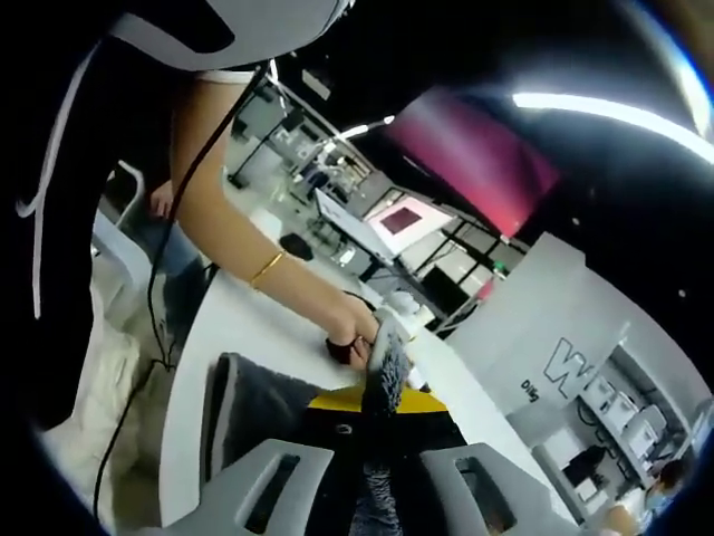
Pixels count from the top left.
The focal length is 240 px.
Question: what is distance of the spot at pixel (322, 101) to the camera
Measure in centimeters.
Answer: 422.4 cm

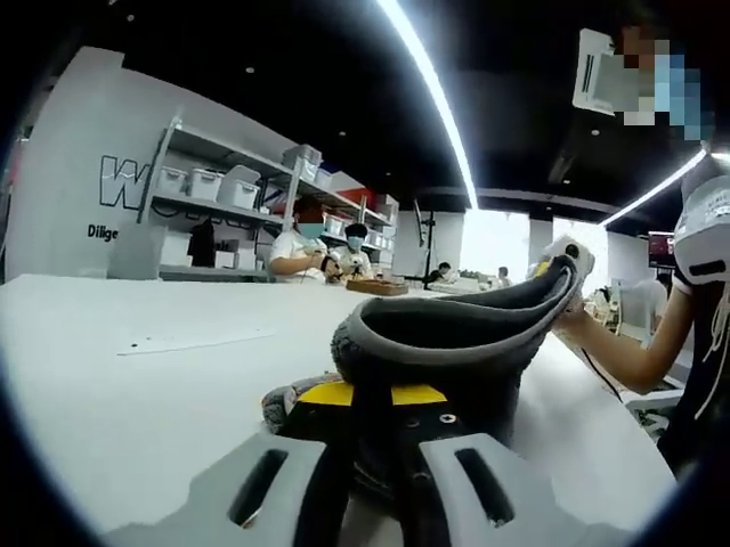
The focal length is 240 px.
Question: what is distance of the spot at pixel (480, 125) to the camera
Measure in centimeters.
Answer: 257.0 cm

